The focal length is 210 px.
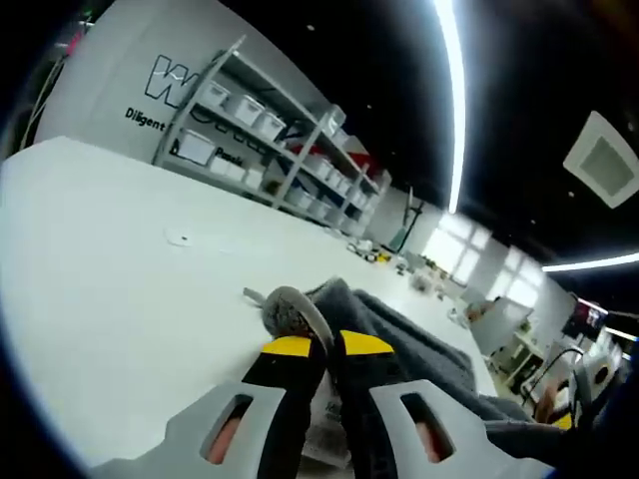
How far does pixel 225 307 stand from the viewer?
20.0 centimetres

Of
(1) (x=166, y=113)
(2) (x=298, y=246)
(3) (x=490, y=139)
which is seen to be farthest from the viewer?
(3) (x=490, y=139)

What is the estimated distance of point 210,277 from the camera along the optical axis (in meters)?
0.235

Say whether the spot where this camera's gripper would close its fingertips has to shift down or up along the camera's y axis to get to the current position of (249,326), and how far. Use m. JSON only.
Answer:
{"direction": "down", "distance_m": 0.041}

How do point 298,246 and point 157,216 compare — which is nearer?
point 157,216

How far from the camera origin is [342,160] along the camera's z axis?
3.472m

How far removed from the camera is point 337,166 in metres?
4.034

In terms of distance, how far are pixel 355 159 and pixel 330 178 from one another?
165.6 cm

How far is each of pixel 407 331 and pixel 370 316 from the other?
89mm

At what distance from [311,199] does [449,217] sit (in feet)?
14.911

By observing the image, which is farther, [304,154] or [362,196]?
[362,196]

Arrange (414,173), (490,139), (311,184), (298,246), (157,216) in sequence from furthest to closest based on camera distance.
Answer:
(414,173)
(311,184)
(490,139)
(298,246)
(157,216)

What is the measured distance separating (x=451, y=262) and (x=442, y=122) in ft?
13.920

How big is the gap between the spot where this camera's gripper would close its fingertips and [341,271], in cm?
50.2

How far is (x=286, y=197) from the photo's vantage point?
327.7cm

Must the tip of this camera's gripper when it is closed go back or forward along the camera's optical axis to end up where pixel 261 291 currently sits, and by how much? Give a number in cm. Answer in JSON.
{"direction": "forward", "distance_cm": 15.3}

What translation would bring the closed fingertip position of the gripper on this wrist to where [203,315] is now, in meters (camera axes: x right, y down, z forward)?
(-0.112, 0.024, 0.044)

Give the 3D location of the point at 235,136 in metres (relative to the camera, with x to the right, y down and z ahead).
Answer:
(-1.115, -1.286, 2.291)

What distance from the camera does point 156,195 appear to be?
0.360 metres

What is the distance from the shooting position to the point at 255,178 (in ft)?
8.186

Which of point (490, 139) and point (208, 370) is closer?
point (208, 370)

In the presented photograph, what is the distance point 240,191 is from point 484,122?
3.544 meters

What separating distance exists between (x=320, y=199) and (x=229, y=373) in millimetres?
4188

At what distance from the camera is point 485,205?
4.019 metres

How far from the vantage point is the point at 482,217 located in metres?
4.739

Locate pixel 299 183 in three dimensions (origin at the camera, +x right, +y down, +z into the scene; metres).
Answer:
(-0.427, -0.960, 3.609)

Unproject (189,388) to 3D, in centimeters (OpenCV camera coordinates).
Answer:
(-8.9, 10.0, 9.2)
